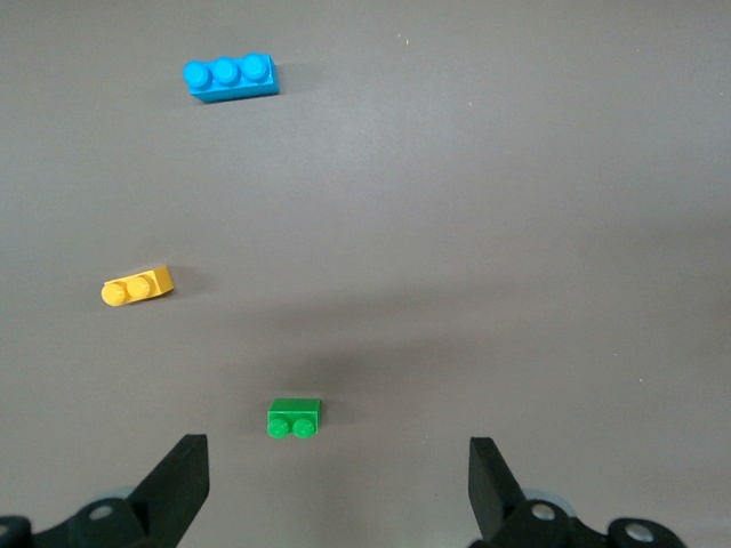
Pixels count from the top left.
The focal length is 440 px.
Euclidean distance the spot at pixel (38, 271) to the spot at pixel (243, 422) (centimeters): 33
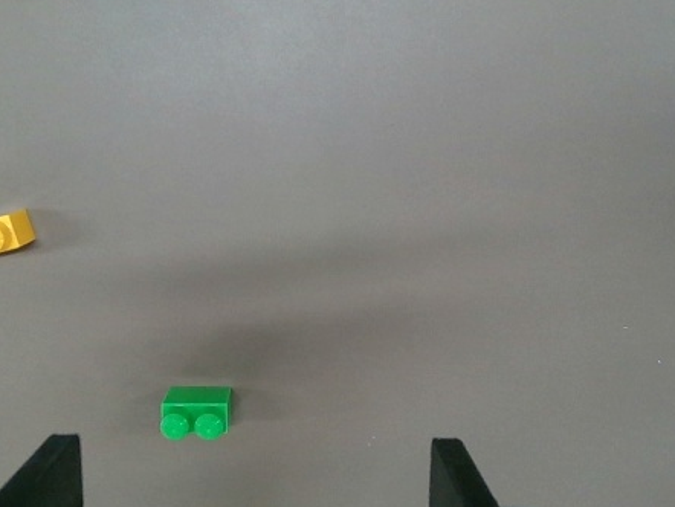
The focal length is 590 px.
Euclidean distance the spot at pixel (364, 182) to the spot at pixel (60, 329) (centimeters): 33
